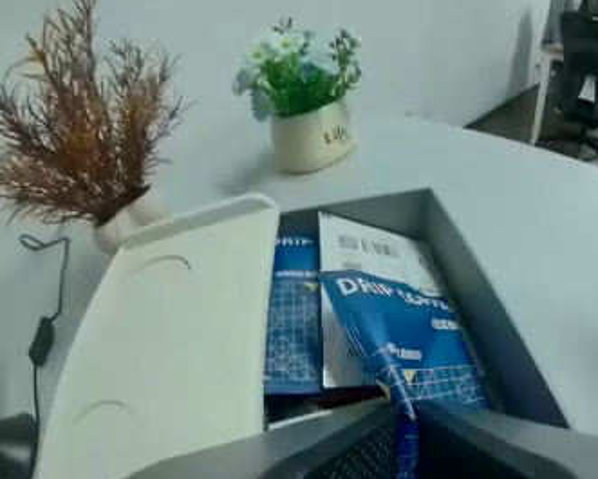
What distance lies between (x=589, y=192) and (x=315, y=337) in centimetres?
32.4

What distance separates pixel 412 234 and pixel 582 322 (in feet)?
0.489

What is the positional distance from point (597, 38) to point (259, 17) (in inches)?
68.15

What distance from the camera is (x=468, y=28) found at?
1.338 meters

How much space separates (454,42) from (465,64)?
22.9 cm

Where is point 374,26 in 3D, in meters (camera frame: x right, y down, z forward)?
(0.275, -0.998, 1.065)

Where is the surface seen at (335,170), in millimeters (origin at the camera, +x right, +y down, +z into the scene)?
(46, -93, 364)

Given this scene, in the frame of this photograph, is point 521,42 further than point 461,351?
Yes

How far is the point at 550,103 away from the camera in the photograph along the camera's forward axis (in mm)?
1396

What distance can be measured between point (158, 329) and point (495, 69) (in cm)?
274.3

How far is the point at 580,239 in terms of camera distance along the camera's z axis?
0.510 feet

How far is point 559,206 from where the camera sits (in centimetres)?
18.9

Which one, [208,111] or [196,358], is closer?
[196,358]

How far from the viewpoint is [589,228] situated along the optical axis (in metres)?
0.158

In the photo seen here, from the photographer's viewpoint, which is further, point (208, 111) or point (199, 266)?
point (208, 111)

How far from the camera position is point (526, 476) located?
31 millimetres

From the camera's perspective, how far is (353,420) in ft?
0.262

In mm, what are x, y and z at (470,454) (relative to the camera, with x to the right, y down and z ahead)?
(43, 61, 52)

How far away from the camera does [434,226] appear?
183mm

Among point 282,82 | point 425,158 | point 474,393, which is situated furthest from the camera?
point 425,158

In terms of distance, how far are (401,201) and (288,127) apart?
21.2cm

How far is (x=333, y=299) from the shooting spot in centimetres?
12.3

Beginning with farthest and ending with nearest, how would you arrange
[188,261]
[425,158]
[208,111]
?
[208,111]
[425,158]
[188,261]
